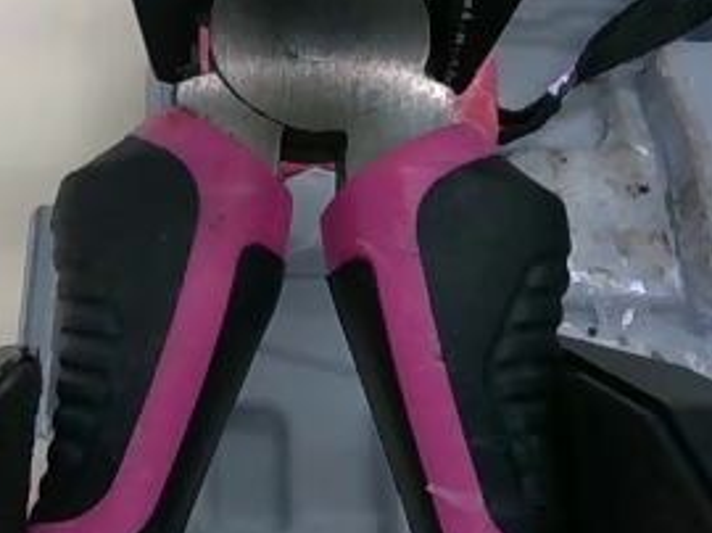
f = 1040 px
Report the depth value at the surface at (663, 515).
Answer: The depth is 7.6 centimeters.
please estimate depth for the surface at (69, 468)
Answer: 8.0 centimeters from the camera.
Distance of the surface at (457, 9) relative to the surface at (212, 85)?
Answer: Best guess: 2.7 centimeters.
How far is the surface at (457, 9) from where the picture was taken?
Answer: I'd estimate 11.0 centimeters.
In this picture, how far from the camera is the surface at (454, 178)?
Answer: Its depth is about 9.1 centimeters.
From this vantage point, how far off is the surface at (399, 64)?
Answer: Estimated at 10.7 centimeters.
